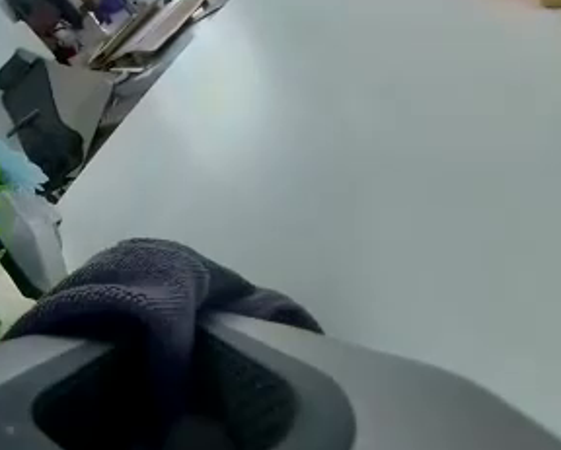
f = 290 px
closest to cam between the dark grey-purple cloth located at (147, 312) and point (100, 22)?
The dark grey-purple cloth located at (147, 312).
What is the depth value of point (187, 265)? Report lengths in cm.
9.9 cm.
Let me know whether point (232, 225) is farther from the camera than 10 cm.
Yes.
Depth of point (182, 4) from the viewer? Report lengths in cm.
252.1 cm.
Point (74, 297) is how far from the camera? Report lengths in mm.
74 mm.
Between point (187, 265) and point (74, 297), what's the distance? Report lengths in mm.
39 mm.
